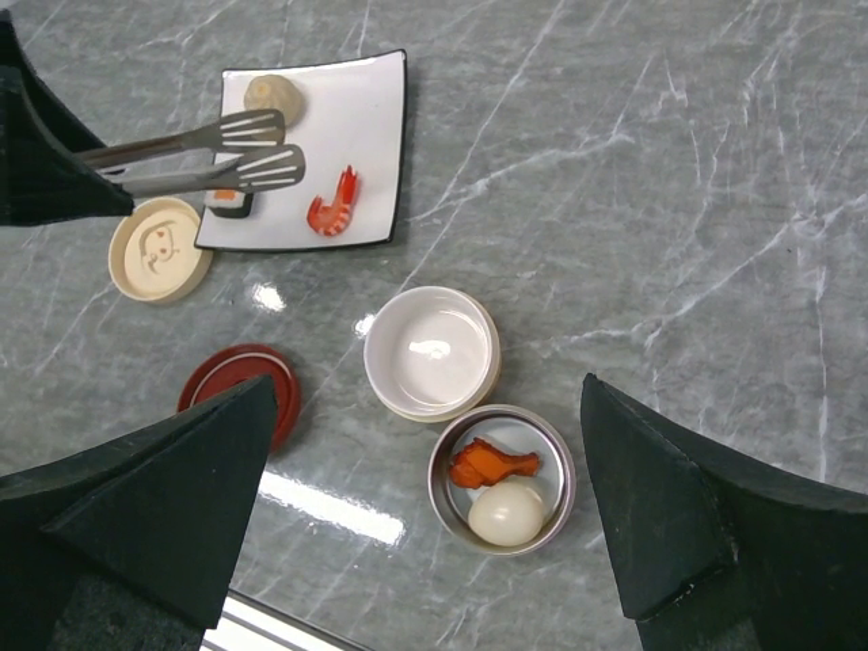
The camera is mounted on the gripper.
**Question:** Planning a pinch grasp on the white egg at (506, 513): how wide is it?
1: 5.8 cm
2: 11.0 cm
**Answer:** 1

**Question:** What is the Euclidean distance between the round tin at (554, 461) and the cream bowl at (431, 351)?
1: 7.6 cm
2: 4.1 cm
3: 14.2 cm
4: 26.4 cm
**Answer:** 3

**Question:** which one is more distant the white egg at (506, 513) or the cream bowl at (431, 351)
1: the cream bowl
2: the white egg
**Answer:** 1

